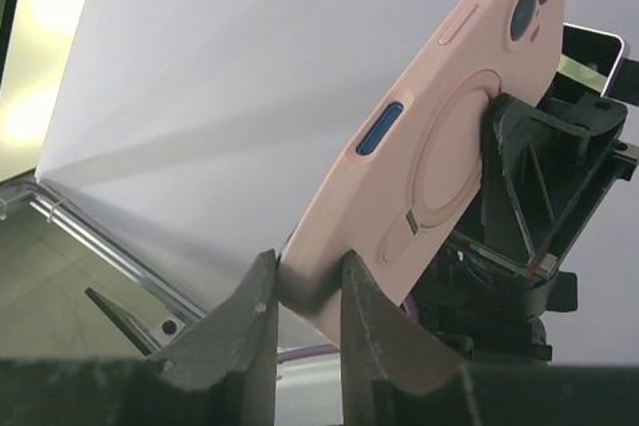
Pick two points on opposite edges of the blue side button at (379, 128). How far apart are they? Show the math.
Physical size ≈ 1.7 cm
Opposite edges: (361, 154), (398, 103)
Size in pixels = √((398 - 361)² + (154 - 103)²) = 63 px
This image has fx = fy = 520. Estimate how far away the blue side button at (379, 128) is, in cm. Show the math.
Depth = focal length × physical size / size in pixels = 520 × 1.7 / 63 = 14.0 cm
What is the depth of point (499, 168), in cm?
18.9
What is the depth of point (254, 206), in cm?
77.3
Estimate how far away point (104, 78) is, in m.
0.776
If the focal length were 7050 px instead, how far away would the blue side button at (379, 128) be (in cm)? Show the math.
Depth = focal length × physical size / size in pixels = 7050 × 1.7 / 63 = 190.2 cm
